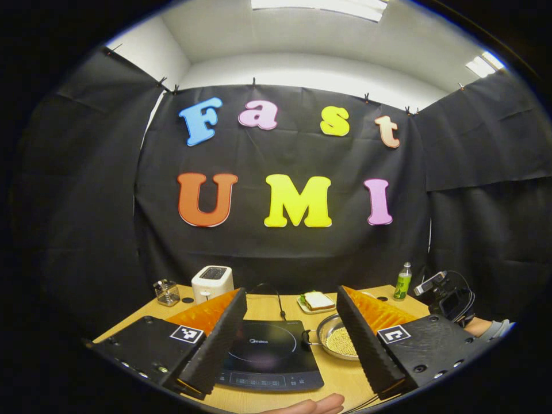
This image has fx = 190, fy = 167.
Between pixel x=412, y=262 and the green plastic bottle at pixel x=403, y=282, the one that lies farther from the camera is pixel x=412, y=262.
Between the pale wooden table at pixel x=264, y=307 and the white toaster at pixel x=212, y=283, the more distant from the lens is the pale wooden table.
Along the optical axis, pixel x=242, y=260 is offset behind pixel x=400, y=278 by 28 centimeters.
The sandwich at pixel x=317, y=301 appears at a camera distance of 60 centimeters.
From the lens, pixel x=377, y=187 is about 88 centimeters away.
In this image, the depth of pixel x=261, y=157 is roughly 92 centimeters.
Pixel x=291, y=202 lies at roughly 90 centimeters from the camera.
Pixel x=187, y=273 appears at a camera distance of 81 centimeters.
